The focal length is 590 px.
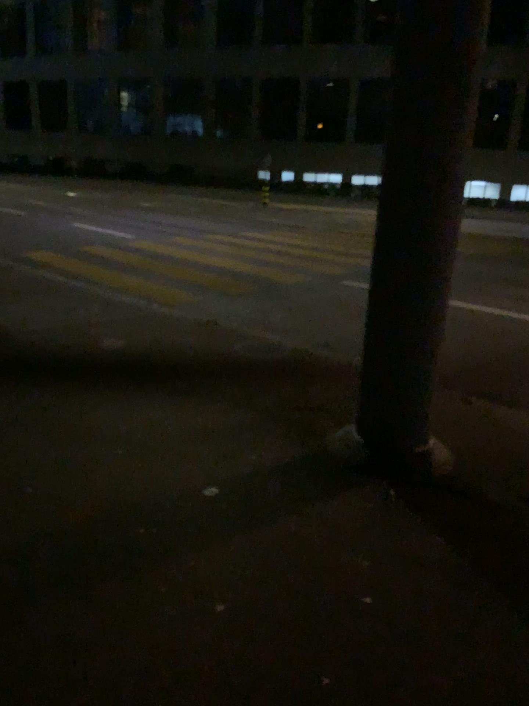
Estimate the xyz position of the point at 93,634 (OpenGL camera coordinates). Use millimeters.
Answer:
(-548, -932, -1914)

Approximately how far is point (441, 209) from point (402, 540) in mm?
1473

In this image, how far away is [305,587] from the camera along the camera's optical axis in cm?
218

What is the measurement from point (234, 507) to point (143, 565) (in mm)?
546

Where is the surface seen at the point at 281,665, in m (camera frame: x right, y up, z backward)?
(0.05, -0.98, -1.82)

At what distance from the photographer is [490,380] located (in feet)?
15.7

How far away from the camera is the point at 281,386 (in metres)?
4.25

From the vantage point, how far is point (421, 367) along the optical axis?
297 centimetres

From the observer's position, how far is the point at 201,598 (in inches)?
82.5

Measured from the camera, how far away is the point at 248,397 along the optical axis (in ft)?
13.2

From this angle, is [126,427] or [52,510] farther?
[126,427]

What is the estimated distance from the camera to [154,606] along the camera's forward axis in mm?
2045

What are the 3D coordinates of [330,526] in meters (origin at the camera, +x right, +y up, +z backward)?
(0.29, -0.78, -2.56)

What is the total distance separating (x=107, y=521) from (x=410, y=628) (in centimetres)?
130

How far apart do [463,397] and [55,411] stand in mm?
2822

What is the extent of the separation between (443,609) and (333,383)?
2.39m

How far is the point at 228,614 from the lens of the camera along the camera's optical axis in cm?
202

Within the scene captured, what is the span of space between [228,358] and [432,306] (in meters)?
2.25

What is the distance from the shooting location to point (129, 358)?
4.72 m
